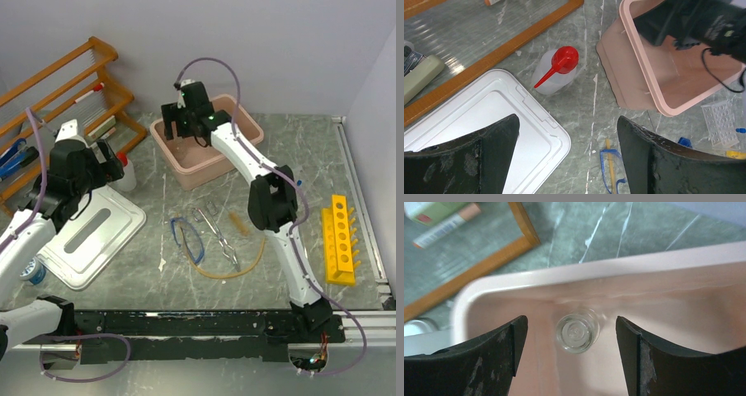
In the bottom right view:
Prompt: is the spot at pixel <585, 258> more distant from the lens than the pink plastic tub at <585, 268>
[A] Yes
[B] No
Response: [A]

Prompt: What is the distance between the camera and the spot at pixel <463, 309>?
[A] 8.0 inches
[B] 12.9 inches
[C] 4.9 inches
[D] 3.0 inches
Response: [C]

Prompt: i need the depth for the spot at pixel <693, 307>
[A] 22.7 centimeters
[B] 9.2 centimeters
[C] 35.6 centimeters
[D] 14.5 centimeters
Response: [A]

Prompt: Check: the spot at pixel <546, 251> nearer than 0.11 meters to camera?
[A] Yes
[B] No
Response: [B]

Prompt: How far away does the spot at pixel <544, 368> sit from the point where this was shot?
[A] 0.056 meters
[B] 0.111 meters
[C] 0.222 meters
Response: [C]

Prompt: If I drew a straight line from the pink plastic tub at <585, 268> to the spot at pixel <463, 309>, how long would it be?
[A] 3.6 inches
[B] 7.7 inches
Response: [A]

